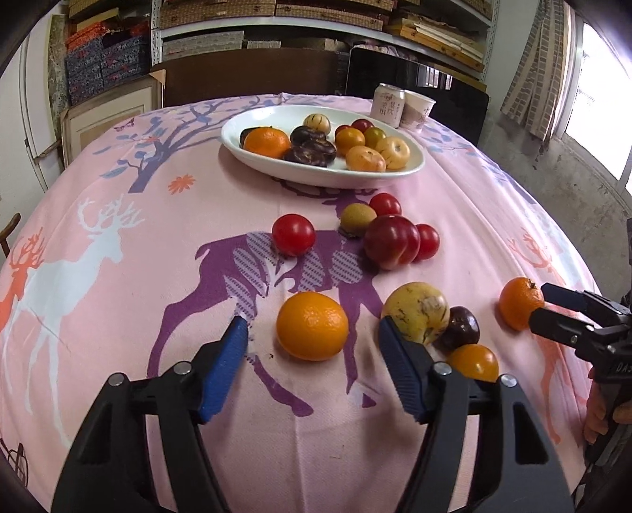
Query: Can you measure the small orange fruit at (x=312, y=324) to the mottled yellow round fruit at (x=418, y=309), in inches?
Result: 2.2 inches
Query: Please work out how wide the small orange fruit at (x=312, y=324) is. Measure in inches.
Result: 1.4 inches
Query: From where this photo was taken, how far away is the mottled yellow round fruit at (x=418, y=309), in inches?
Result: 4.6 inches
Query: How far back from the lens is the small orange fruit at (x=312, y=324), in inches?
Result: 4.4 inches
